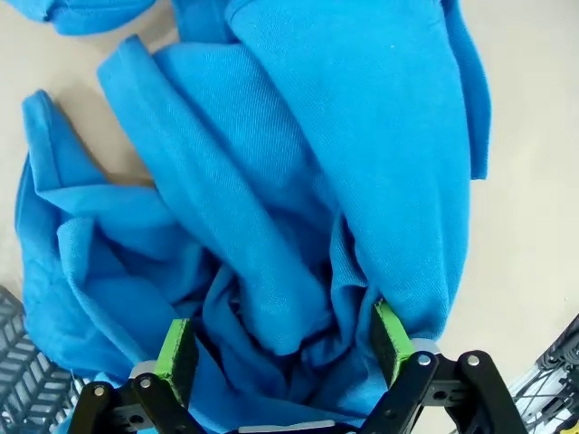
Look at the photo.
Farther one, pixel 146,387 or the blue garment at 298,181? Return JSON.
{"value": "blue garment at 298,181"}
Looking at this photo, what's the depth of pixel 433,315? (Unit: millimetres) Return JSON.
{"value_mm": 119}
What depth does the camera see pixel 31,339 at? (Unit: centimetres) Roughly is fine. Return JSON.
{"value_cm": 17}
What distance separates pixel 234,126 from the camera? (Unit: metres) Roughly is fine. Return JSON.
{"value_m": 0.12}
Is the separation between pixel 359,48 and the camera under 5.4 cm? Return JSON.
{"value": false}
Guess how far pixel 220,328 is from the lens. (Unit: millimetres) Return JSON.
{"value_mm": 154}
